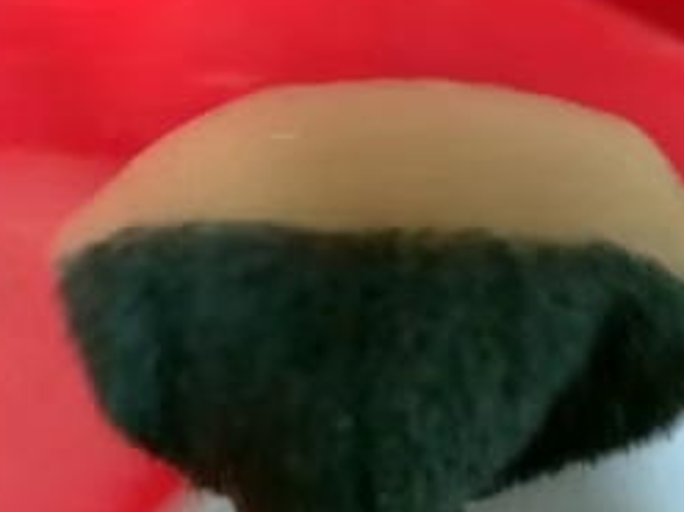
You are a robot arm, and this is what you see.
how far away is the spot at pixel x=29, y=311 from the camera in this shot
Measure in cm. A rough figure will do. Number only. 13
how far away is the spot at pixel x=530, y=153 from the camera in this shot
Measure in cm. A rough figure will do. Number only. 16
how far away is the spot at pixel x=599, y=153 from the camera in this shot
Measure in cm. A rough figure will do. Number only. 16
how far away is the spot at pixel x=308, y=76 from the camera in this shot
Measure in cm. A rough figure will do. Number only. 14
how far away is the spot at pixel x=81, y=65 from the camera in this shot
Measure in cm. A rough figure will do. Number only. 12
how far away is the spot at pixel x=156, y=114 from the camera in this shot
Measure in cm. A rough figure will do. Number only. 13
